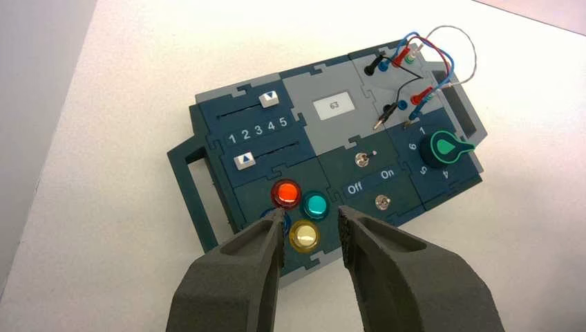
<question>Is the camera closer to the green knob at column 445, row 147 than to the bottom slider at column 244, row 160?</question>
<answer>No</answer>
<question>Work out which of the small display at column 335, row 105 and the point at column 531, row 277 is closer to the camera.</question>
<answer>The small display at column 335, row 105 is closest.</answer>
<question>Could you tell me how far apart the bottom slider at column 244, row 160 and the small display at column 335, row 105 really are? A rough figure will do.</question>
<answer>I'd say 13 cm.</answer>
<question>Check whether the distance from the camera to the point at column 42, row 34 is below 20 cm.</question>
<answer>No</answer>
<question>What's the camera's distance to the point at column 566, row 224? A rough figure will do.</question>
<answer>The camera is 51 cm from the point at column 566, row 224.</answer>
